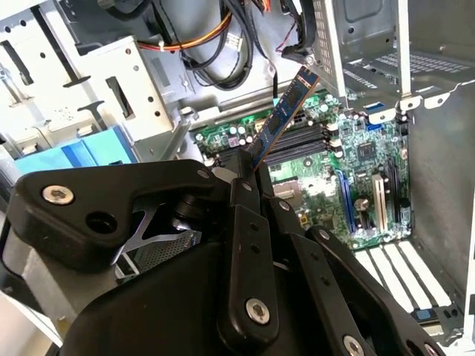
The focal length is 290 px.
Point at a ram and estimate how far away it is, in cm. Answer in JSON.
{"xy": [286, 111], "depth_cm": 13.3}
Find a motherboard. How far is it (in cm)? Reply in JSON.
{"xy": [349, 186], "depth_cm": 38.3}
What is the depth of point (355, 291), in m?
0.09
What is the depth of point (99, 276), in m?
0.07
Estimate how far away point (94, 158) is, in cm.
20.2
